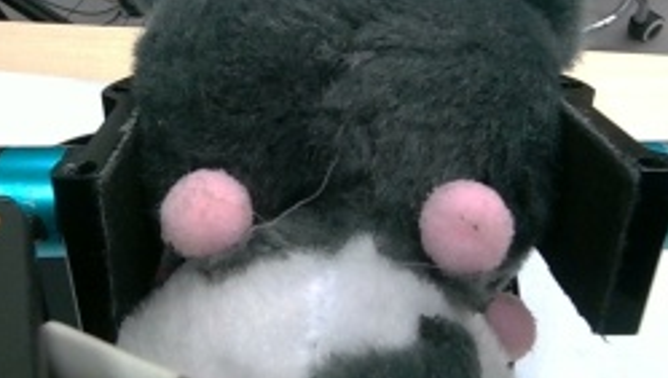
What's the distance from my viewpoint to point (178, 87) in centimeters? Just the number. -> 8.3
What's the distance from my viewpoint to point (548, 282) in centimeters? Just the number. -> 28.9
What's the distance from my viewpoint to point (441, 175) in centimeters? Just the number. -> 8.2
